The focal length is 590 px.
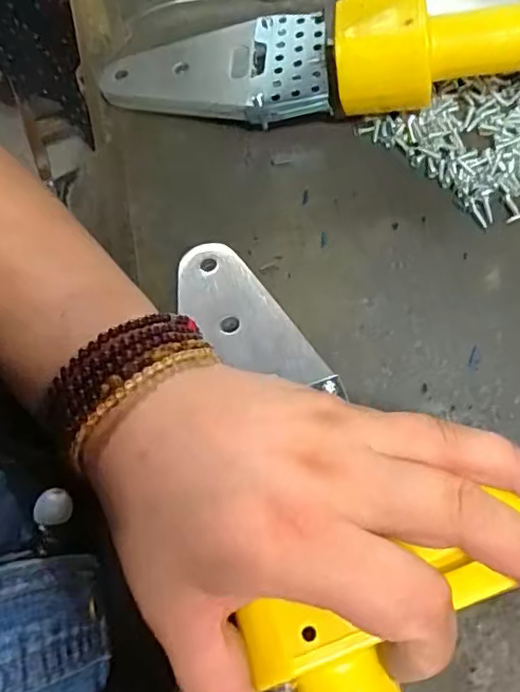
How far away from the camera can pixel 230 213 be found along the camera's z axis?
0.321m

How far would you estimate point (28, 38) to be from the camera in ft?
2.943

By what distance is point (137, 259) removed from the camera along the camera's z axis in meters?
0.300

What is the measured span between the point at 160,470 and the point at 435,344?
0.492ft

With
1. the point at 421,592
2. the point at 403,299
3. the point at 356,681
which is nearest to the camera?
the point at 421,592

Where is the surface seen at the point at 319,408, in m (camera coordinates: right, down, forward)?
(0.020, 0.021, 0.201)

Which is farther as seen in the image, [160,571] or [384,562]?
[160,571]

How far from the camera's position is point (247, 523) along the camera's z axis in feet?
0.576

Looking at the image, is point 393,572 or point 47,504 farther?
point 47,504

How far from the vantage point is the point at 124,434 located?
7.73 inches

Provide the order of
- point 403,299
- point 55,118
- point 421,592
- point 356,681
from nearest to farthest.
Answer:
point 421,592
point 356,681
point 403,299
point 55,118

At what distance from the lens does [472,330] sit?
0.279 metres

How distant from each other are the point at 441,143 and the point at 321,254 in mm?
97

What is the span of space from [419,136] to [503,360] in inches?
5.29

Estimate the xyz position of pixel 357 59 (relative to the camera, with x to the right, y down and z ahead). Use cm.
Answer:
(5.0, -14.7, 29.4)

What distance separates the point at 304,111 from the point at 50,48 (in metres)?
0.774

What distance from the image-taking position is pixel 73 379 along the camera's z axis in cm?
20.4

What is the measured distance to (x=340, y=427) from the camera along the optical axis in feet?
0.639

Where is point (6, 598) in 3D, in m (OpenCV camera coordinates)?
(-0.074, 0.074, 0.187)

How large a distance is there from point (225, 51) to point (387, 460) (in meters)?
0.251

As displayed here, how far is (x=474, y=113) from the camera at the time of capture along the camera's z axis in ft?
1.074

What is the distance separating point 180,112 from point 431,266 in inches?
6.39

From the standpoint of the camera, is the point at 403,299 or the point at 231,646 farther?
the point at 403,299
